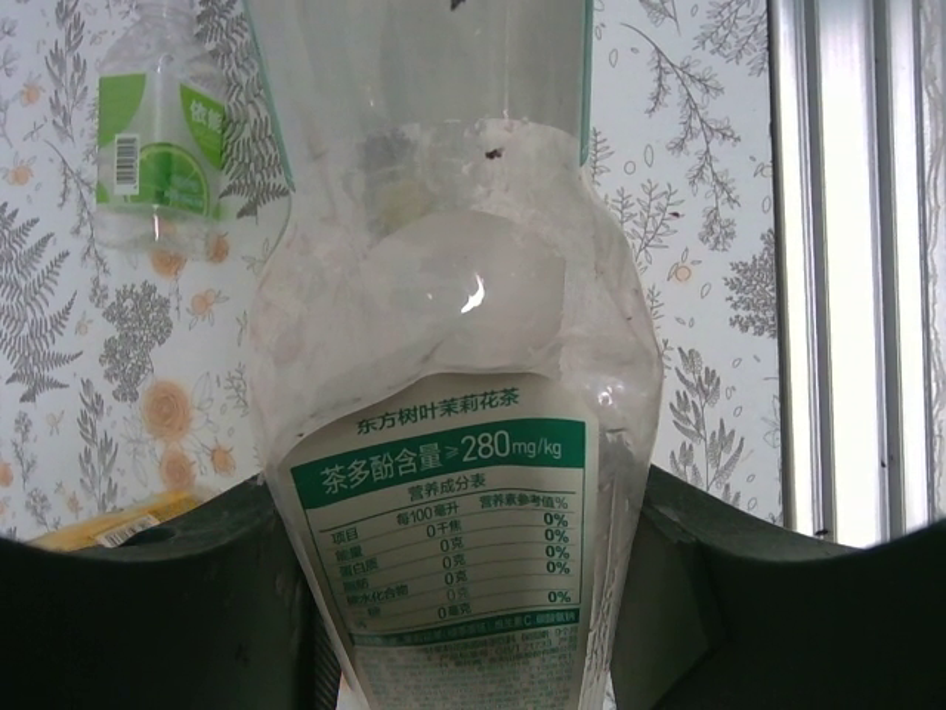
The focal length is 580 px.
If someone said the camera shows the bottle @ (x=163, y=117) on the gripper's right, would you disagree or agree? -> disagree
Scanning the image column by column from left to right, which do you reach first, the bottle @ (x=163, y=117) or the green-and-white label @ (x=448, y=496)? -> the bottle
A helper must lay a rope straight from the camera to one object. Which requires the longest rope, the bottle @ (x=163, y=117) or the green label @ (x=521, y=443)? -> the bottle
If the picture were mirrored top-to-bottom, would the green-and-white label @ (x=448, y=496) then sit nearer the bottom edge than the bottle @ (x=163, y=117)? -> no
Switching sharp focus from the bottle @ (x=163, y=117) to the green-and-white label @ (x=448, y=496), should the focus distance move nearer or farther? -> nearer
